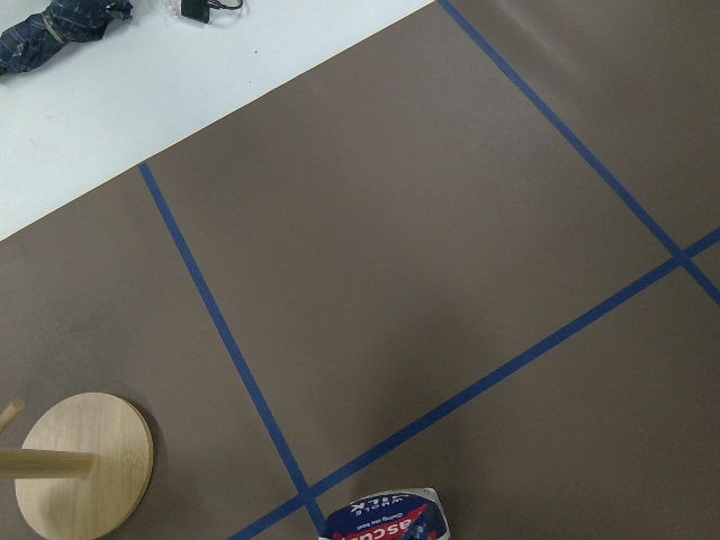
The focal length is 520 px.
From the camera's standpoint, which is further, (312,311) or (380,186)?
(380,186)

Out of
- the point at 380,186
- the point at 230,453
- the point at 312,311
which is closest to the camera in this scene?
the point at 230,453

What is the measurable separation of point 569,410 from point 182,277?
1.282 ft

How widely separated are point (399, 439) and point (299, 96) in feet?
1.288

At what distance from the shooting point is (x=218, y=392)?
49.3cm

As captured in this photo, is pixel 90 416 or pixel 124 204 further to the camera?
pixel 124 204

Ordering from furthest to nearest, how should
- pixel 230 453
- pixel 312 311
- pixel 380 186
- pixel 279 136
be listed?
pixel 279 136 → pixel 380 186 → pixel 312 311 → pixel 230 453

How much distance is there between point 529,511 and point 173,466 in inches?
12.26

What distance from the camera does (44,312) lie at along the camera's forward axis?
0.545m

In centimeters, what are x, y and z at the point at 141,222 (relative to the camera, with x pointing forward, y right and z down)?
(56.9, -23.9, -5.5)

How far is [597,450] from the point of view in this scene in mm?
437

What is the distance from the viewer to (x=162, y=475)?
0.473 meters

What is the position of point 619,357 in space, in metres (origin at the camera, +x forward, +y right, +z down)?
(0.461, 0.228, 0.074)

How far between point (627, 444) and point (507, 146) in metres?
0.305

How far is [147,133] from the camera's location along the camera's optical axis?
29.21 inches

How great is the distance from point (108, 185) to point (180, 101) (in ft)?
0.726

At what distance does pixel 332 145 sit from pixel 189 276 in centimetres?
20.7

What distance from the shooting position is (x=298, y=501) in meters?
0.451

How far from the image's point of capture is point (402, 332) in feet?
1.614

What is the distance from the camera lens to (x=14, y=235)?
58.5 centimetres

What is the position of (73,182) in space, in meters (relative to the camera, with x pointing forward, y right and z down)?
(0.725, -0.398, -0.125)

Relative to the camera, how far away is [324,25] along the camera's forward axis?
768mm

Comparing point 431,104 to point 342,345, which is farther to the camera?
point 431,104
